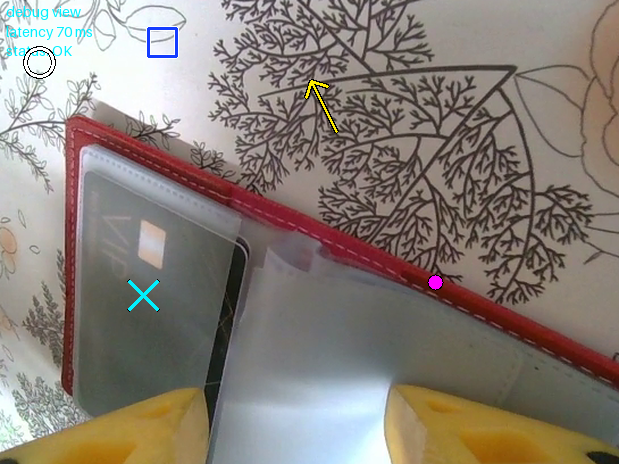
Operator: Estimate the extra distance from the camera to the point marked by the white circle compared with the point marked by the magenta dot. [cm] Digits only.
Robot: 4.8
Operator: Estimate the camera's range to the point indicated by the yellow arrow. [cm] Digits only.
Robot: 8.9
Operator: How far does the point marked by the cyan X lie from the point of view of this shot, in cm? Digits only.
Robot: 11.6
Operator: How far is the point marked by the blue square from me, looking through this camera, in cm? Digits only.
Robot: 10.6
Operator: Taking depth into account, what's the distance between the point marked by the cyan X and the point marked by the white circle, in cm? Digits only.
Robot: 8.0
